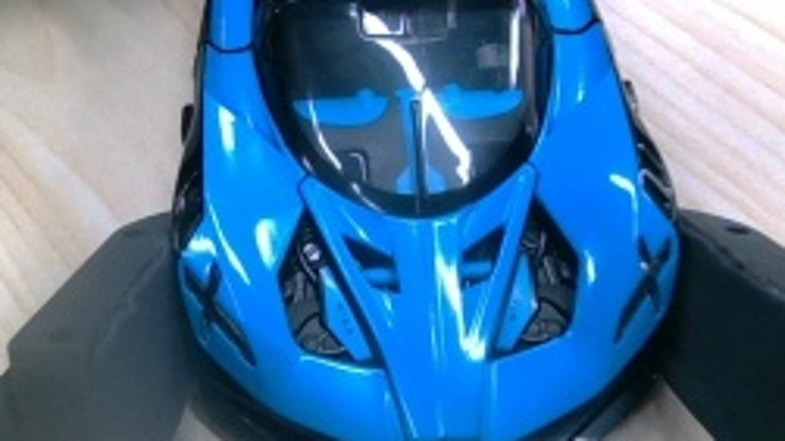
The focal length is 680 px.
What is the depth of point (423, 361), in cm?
8.4
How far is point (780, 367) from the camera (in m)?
0.068
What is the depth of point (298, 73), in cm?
8.4
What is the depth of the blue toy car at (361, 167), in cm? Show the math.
Physical span ≈ 5.9 cm
Endpoints: (182, 167), (664, 167)
Apparent span = 664 - 182 = 482 px
Distance = focal length · physical span / apparent span = 680 · 5.9 / 482 = 8.3 cm
